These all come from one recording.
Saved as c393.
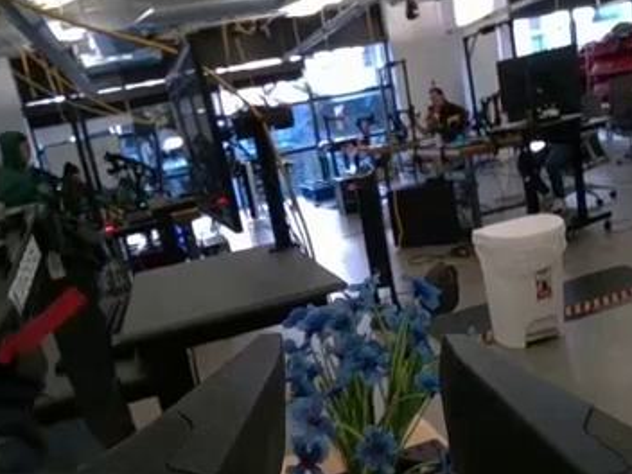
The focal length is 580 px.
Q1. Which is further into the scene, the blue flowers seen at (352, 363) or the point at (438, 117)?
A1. the point at (438, 117)

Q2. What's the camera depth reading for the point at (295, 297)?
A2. about 3.8ft

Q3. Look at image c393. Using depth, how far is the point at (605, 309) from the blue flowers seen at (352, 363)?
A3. about 10.5ft

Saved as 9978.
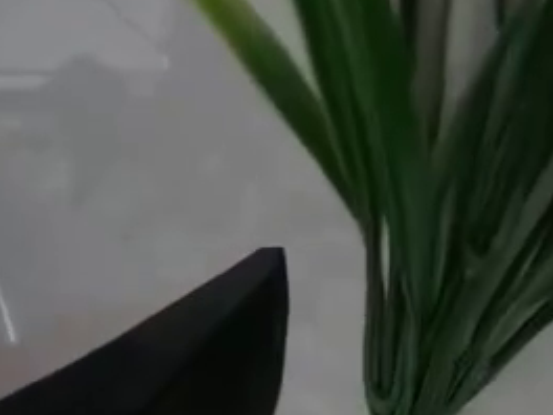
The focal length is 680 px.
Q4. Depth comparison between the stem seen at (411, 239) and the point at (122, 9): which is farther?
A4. the point at (122, 9)

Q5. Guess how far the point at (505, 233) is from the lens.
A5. about 0.4ft

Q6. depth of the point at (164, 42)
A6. about 0.5ft

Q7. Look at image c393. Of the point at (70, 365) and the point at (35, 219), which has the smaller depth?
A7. the point at (35, 219)

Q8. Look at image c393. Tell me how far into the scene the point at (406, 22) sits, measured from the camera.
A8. about 18.5ft

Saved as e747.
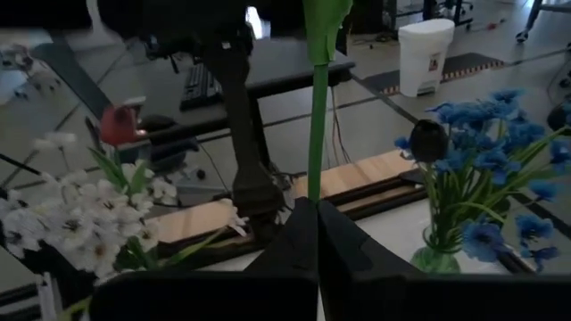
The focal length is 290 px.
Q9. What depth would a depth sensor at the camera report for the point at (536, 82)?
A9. about 8.6ft

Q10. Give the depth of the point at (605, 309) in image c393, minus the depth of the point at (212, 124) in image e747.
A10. 7.4ft

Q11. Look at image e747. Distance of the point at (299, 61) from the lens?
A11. about 3.4ft

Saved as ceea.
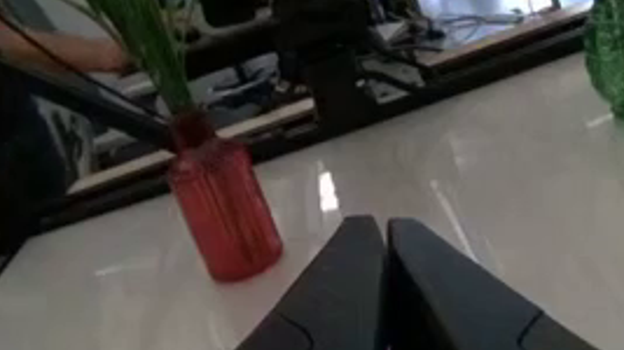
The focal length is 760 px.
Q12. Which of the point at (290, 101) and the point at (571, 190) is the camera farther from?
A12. the point at (290, 101)

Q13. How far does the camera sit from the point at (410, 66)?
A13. about 2.6ft

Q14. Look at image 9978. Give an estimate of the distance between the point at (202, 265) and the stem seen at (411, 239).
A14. about 0.2ft

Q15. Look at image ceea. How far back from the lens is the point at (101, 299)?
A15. about 2.0ft

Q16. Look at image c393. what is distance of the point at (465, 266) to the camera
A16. about 14.2ft

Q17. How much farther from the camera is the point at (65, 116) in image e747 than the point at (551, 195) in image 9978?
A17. 11.3ft

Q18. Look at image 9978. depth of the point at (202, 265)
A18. about 0.6ft

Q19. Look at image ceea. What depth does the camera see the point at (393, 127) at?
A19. about 2.4ft

